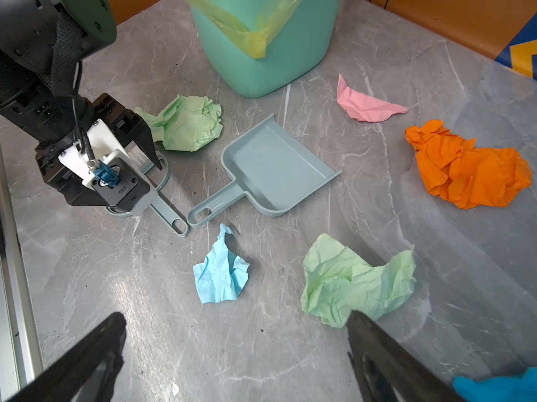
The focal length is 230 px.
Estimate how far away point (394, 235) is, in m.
0.26
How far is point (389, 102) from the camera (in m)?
0.33
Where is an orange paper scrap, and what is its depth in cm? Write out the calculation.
Pixel: (473, 176)
Endpoints: (451, 201), (475, 139)
Span in the image = sqrt((475 - 451)**2 + (201 - 139)**2) = 66 px
True span ~ 7.9 cm
Depth = focal length * true span / span in the image = 230 * 7.9 / 66 = 27.5 cm
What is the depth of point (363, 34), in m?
0.39
